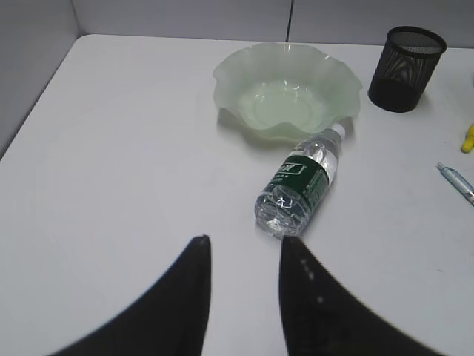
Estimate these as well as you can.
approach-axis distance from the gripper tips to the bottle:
0.24 m.
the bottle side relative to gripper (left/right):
Right.
